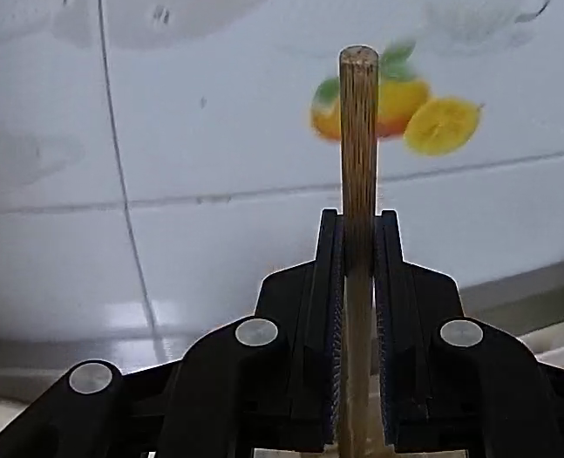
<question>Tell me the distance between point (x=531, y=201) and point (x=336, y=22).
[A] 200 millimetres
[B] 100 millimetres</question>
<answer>[A] 200 millimetres</answer>
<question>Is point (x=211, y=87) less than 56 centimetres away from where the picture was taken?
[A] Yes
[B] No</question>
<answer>[A] Yes</answer>
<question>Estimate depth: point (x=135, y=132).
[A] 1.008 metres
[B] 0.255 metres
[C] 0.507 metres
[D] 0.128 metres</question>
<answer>[B] 0.255 metres</answer>
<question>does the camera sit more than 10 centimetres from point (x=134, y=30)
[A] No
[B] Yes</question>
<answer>[B] Yes</answer>
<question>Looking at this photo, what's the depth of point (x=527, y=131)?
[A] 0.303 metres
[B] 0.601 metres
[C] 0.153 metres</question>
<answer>[A] 0.303 metres</answer>
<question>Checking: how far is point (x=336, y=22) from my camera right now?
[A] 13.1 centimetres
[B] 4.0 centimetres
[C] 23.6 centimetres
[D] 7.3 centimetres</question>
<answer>[C] 23.6 centimetres</answer>
